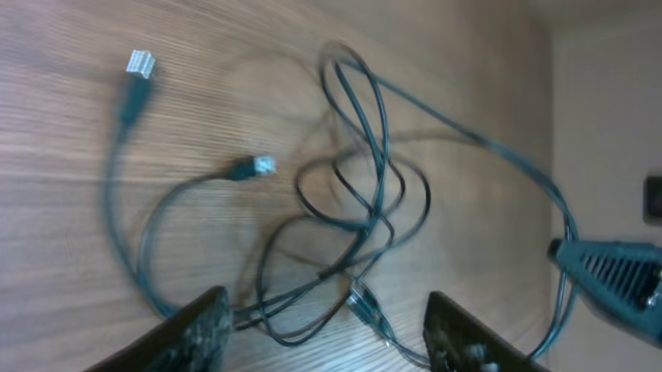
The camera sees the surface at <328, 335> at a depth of 291 mm.
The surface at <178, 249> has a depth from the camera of 206 mm.
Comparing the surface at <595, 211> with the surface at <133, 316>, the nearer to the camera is the surface at <133, 316>.
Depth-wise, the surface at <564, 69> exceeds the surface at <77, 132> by 613 mm.
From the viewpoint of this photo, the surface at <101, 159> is 179 mm away.
